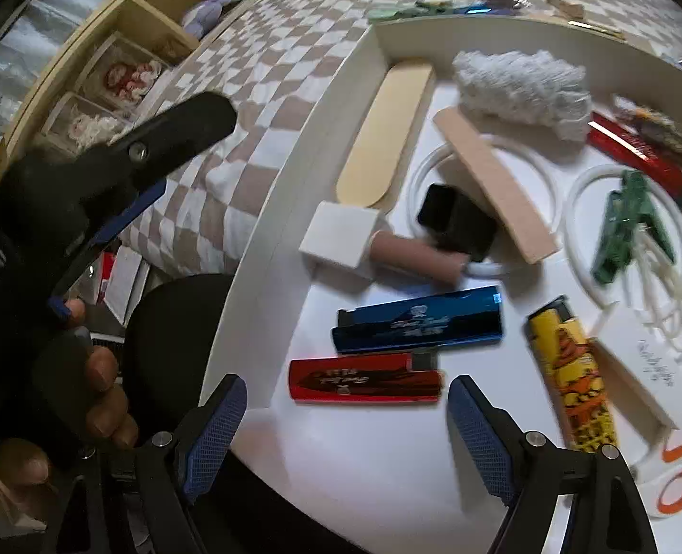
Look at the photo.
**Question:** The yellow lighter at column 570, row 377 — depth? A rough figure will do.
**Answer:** 0.09 m

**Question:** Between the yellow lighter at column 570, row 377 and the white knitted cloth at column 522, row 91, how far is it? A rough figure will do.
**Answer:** 0.15 m

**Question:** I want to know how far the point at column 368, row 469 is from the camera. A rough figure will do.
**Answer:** 0.14 m

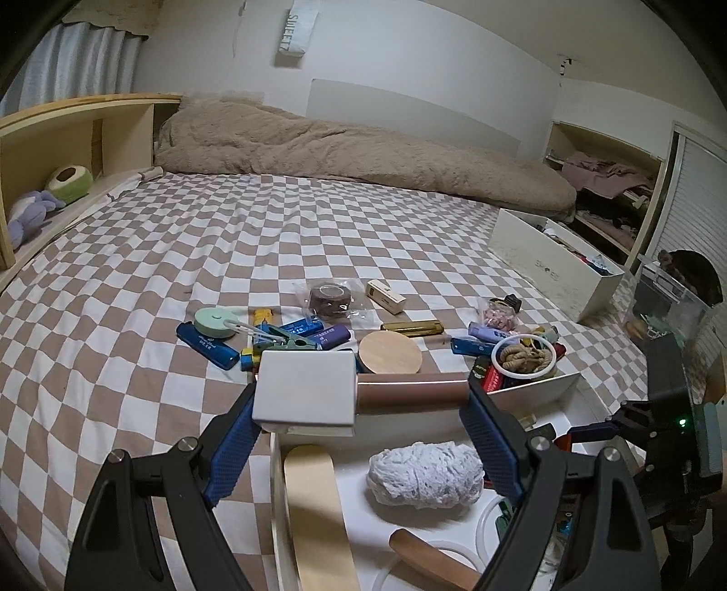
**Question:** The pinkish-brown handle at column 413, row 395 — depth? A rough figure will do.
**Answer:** 0.10 m

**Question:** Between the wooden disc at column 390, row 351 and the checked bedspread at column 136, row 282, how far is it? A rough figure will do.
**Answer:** 0.35 m

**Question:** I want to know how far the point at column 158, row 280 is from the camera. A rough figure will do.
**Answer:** 0.31 m

